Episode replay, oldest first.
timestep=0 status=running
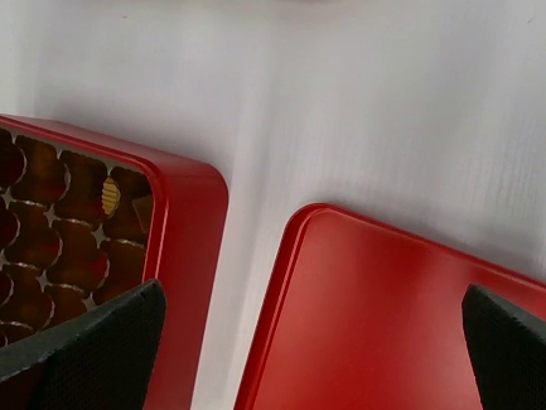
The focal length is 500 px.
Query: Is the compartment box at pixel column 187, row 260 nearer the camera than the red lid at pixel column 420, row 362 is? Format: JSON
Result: {"value": false}
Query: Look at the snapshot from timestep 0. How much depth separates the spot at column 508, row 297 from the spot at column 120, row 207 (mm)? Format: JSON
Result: {"value_mm": 74}
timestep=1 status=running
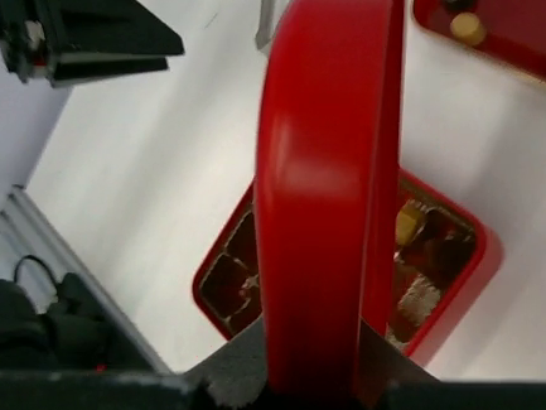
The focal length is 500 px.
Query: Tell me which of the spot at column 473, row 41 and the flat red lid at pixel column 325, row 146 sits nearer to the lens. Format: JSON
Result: {"value": "flat red lid at pixel column 325, row 146"}
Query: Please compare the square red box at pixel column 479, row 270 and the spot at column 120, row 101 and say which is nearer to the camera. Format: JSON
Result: {"value": "square red box at pixel column 479, row 270"}
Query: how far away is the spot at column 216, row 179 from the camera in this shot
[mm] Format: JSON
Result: {"value_mm": 509}
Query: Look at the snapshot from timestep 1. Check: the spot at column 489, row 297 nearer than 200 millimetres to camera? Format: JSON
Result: {"value": false}
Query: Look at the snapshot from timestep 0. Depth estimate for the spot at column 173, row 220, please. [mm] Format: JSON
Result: {"value_mm": 267}
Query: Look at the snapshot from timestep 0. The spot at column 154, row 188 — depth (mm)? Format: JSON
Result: {"value_mm": 261}
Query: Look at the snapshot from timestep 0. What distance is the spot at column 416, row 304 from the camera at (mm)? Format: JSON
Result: {"value_mm": 246}
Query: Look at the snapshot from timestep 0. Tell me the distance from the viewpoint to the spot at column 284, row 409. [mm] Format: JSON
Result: {"value_mm": 288}
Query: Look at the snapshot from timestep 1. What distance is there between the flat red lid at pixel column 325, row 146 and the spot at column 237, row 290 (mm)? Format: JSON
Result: {"value_mm": 355}
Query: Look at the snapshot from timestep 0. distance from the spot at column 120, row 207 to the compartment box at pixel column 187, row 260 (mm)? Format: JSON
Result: {"value_mm": 51}
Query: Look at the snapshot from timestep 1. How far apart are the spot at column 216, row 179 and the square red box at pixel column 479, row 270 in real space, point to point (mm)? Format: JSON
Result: {"value_mm": 289}
